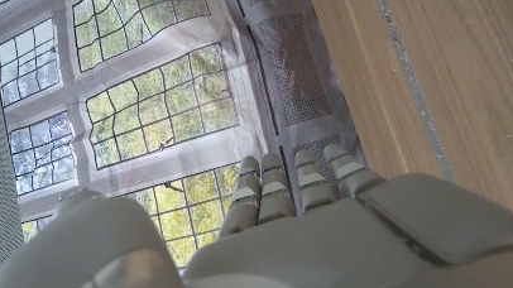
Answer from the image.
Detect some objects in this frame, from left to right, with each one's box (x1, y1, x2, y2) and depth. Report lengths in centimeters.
grey perforated metal panel: [259, 15, 331, 125]; 55.0 cm
grey perforated metal panel: [292, 135, 341, 197]; 54.2 cm

